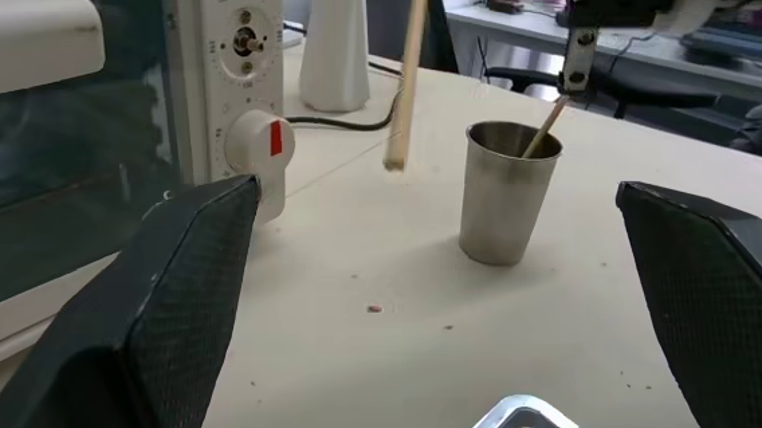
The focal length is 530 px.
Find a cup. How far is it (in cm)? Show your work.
Position in the image: (509, 192)
Opposite edges: (505, 266), (515, 122)
Size in the image = sqrt((515 - 505)^2 + (266 - 122)^2) = 144 px
Actual size: about 10.0 cm
Depth = focal length * actual size / size in the image = 530 * 10.0 / 144 = 36.8 cm
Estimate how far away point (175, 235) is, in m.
0.070
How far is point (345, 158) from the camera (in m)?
0.503
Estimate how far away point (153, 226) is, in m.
0.073
